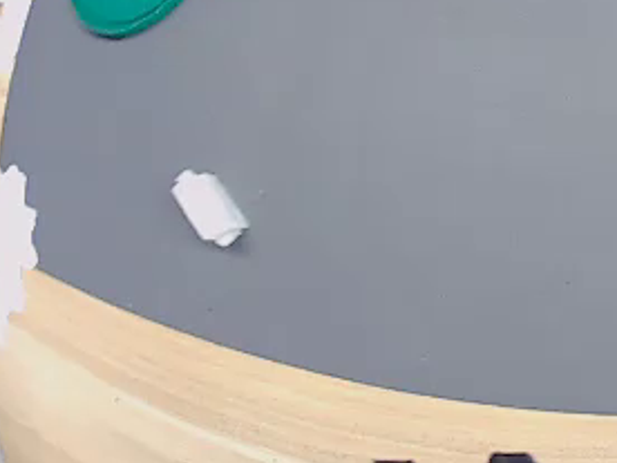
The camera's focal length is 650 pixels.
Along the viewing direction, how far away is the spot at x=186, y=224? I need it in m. 0.246
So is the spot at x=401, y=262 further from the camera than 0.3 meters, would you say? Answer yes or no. no
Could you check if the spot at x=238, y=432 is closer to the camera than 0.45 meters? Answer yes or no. yes
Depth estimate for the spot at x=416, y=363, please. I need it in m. 0.221
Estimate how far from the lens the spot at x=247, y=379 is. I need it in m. 0.240
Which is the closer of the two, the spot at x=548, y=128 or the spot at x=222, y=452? spot at x=548, y=128
